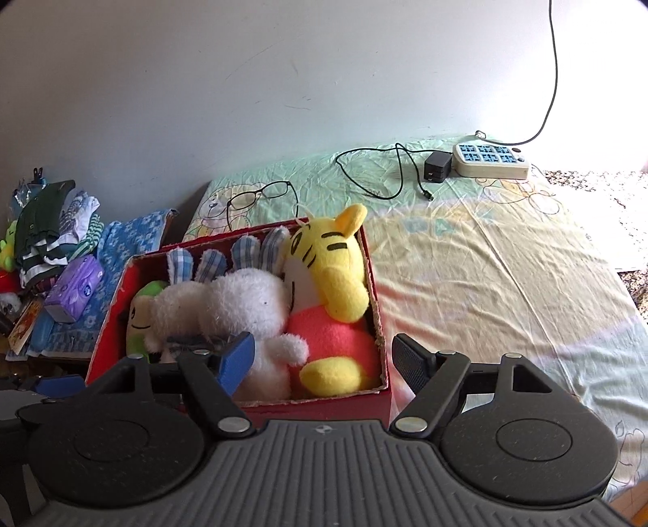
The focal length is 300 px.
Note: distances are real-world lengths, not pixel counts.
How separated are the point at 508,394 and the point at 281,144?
2.320 ft

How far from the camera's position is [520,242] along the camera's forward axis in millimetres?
408

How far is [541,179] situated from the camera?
0.504 meters

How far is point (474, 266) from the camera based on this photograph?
1.299 feet

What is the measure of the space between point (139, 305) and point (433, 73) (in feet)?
2.308

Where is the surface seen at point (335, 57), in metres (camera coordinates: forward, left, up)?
(0.529, -0.018, 0.433)

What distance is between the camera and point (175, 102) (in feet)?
1.849

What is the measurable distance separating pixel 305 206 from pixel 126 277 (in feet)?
1.129

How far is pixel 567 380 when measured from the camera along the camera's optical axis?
25.3 centimetres

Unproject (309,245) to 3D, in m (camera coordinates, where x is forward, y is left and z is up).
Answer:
(0.248, 0.014, 0.015)

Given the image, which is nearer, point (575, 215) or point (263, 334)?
point (263, 334)

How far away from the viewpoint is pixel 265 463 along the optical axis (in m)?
0.045

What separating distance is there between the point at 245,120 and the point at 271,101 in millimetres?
75

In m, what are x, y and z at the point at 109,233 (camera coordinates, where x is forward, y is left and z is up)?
(0.670, 0.594, 0.083)

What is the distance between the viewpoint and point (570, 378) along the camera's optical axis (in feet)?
0.830

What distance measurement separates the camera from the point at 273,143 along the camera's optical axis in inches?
26.46

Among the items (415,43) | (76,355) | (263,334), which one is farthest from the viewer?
(415,43)

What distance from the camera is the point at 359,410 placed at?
20.2 centimetres

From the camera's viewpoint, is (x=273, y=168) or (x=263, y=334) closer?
(x=263, y=334)

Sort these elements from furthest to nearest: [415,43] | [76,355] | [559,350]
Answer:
[415,43]
[76,355]
[559,350]

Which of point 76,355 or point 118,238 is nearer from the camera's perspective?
point 76,355

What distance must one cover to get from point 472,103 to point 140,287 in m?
0.774

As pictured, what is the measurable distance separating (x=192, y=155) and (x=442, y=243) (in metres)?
0.612
